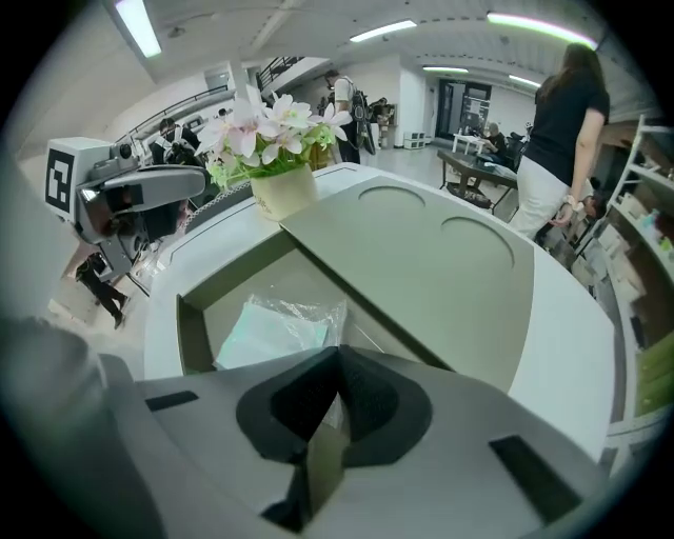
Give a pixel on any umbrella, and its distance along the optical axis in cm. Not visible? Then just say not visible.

not visible

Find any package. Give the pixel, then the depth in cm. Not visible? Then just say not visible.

(276, 326), 13.6 cm

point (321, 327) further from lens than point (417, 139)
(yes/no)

no

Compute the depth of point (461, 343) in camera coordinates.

7.4 cm

